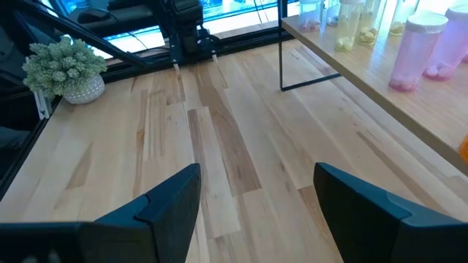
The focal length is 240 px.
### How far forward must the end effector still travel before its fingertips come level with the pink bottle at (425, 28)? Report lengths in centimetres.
10.5

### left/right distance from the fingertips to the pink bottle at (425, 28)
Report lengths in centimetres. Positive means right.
13.4

